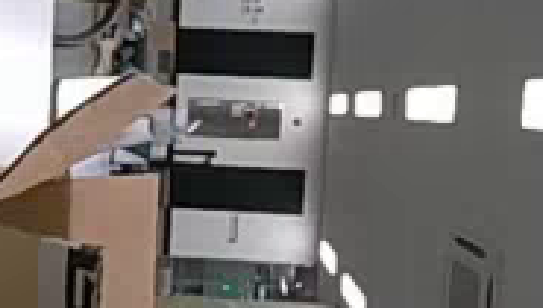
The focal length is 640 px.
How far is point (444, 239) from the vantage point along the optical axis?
194.98 inches

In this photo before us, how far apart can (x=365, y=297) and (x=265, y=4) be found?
420.8cm

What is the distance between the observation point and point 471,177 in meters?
4.543

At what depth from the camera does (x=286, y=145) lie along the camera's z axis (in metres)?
8.922

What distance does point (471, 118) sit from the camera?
462.4 cm

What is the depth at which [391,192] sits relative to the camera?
6.467 m

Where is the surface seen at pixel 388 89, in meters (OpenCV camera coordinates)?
(1.168, -0.657, 6.743)

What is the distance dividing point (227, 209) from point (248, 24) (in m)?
2.596

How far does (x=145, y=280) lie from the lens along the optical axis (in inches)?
15.07

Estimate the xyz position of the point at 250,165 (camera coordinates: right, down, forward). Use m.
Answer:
(-0.320, 0.169, 8.916)

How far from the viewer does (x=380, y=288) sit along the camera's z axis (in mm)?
6629

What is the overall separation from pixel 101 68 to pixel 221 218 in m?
4.544

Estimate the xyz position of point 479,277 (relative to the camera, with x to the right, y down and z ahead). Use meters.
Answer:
(1.324, 0.803, 4.272)

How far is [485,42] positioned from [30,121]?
167.96 inches

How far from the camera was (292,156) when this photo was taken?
892.5 cm

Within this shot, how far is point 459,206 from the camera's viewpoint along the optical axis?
474.4 centimetres

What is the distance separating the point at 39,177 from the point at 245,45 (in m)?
8.789
